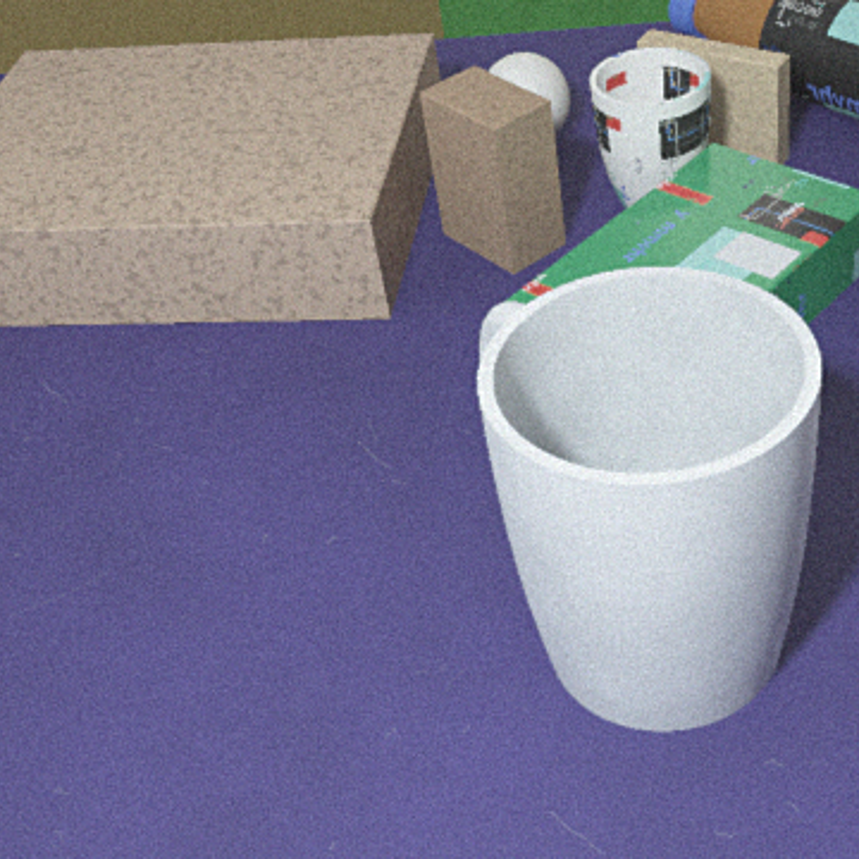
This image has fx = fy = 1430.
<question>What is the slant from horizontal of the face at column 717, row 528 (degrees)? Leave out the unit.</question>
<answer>88</answer>
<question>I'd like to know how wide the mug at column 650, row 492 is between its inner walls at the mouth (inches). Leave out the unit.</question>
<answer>3</answer>
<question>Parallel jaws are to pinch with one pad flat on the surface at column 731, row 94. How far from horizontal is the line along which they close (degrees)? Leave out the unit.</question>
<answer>0</answer>
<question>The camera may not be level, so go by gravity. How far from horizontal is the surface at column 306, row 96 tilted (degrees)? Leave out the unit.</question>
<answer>0</answer>
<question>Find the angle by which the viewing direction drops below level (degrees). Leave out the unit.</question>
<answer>40</answer>
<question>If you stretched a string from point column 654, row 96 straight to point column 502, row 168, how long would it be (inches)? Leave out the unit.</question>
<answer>4</answer>
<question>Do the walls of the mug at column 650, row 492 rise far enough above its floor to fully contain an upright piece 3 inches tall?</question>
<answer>yes</answer>
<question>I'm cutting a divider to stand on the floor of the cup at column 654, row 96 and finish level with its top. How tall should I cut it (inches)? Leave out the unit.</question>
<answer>2</answer>
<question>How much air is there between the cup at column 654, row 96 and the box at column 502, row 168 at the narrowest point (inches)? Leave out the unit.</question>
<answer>1</answer>
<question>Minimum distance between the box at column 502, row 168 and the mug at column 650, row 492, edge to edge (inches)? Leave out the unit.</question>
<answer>5</answer>
